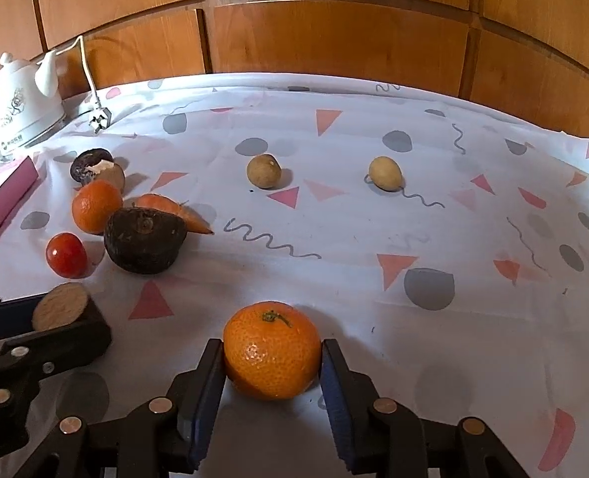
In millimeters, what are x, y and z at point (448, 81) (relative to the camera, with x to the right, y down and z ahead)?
(226, -232, 363)

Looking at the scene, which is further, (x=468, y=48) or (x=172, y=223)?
(x=468, y=48)

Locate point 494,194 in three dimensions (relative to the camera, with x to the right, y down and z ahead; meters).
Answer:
(0.180, -0.043, 0.233)

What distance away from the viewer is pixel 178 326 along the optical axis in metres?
0.14

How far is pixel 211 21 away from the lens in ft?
1.21

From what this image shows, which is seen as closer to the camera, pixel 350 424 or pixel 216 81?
pixel 350 424

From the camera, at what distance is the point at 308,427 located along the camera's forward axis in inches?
4.08

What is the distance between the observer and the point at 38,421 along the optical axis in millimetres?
86

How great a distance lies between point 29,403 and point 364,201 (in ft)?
0.74

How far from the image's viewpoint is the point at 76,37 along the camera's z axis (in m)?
0.37

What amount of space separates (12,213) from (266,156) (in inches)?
10.28

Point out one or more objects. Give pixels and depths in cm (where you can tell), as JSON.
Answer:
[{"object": "tangerine", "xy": [272, 348], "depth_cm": 10.1}, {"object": "white kettle", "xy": [19, 109]}]

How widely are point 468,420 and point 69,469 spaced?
0.10 m

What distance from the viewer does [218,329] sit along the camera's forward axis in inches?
5.41

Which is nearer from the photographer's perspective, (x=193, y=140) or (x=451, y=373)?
(x=451, y=373)

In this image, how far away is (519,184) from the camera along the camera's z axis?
0.811 feet

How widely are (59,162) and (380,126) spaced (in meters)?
0.35

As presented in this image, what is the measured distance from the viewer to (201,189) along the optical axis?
0.23m
